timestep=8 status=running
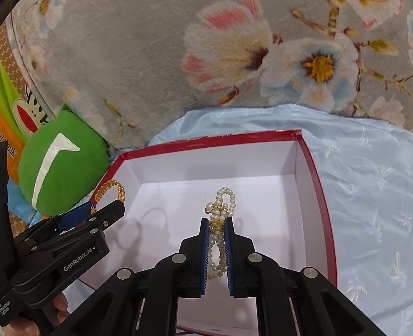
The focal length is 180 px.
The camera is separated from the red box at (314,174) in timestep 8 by 7 in.
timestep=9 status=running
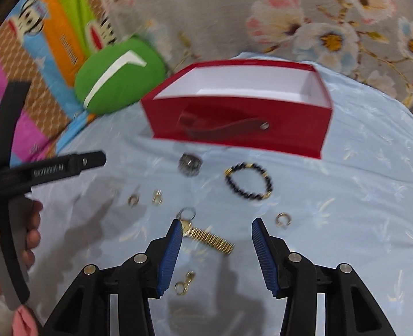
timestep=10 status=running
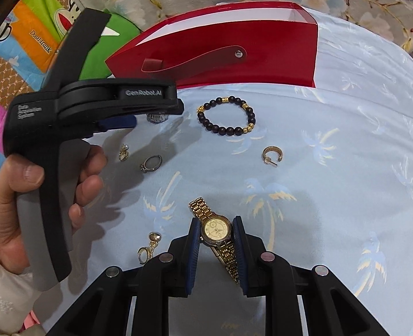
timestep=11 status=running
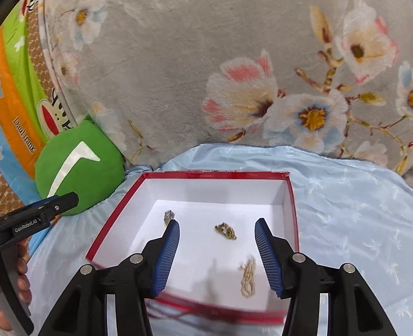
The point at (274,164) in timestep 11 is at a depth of 16 in.
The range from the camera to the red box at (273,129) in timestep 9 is 10 in.
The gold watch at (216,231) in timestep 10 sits 4 in from the camera.
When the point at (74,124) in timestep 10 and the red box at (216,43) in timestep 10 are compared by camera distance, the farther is the red box at (216,43) in timestep 10.
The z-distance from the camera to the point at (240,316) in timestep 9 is 5 in.
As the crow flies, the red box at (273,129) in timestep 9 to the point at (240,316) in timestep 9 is 10 in.
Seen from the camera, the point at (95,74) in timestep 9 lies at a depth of 19 in.
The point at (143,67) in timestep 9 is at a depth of 22 in.
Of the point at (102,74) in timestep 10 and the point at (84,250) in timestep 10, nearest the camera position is the point at (84,250) in timestep 10.
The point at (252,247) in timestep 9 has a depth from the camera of 7 in.
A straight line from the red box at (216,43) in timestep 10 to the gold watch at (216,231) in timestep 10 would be 8 in long.
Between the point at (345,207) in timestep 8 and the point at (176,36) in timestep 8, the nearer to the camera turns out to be the point at (345,207) in timestep 8.
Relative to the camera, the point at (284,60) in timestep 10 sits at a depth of 7 in.
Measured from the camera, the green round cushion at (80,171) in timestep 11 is 19 in away.
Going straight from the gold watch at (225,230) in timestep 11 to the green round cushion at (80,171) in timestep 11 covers 19 in.
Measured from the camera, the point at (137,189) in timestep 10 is 7 in away.
